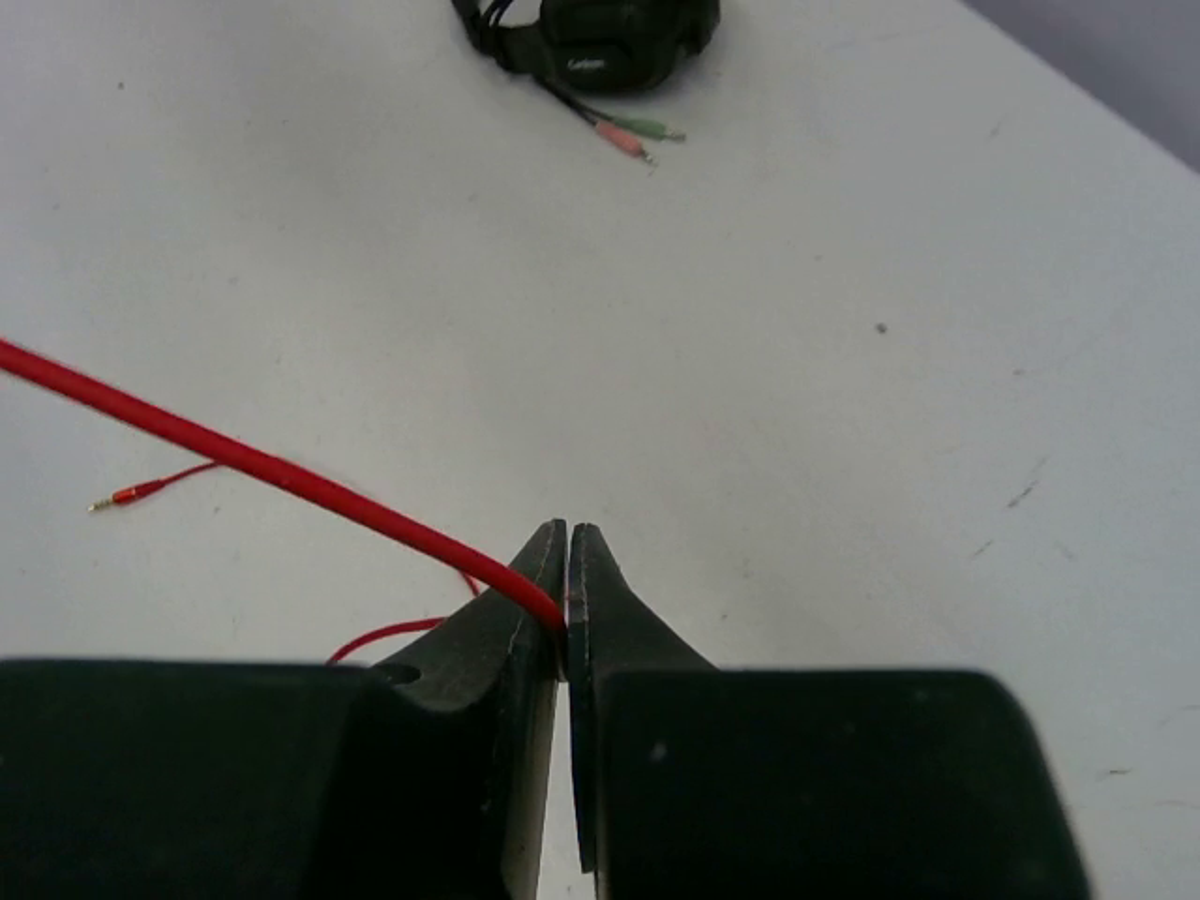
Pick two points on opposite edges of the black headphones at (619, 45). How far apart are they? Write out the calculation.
Actual size ≈ 14.9 cm
Edge pixels: (473, 45), (705, 45)
Size in pixels = 705 - 473 = 232 px
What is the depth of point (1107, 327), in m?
0.393
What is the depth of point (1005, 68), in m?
0.462
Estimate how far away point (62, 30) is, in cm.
52.2
